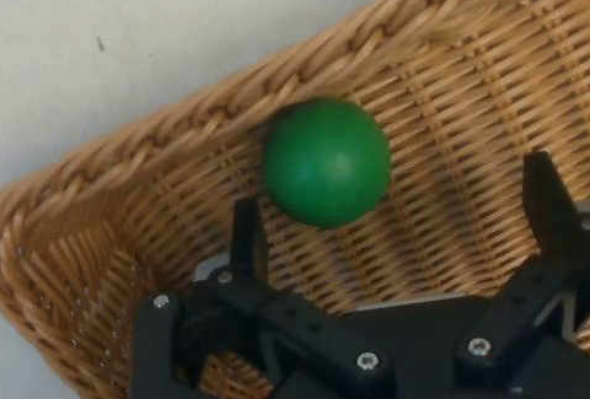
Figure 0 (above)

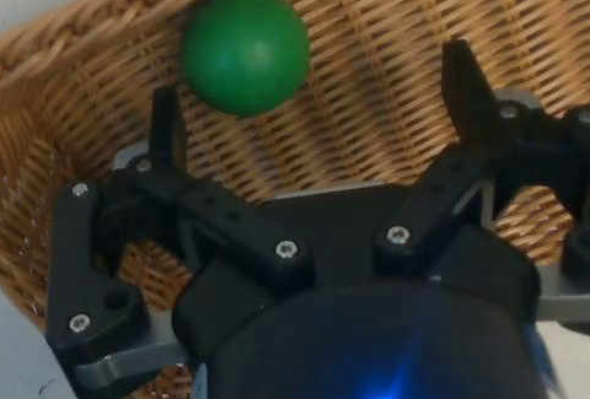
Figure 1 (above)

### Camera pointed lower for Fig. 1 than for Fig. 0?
yes

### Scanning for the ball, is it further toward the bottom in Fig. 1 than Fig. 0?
no

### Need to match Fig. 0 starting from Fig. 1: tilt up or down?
up

